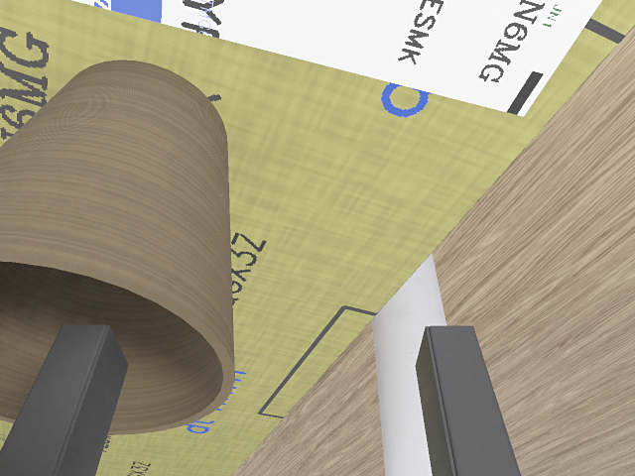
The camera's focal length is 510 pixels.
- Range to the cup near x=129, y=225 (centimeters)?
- In this image, the depth of the cup near x=129, y=225 is roughly 11.6 cm.
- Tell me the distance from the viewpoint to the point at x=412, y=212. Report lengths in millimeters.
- Relative to the camera, the point at x=412, y=212 sits at a depth of 228 mm.
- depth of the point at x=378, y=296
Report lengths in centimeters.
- The range from the camera to the point at x=378, y=296 is 27.4 cm.
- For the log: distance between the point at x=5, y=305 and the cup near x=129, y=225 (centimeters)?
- The vector from the point at x=5, y=305 to the cup near x=129, y=225 has a length of 7.9 cm.
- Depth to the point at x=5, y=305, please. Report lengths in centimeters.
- In camera coordinates, the point at x=5, y=305 has a depth of 16.4 cm.
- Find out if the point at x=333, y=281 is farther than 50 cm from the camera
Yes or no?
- No.
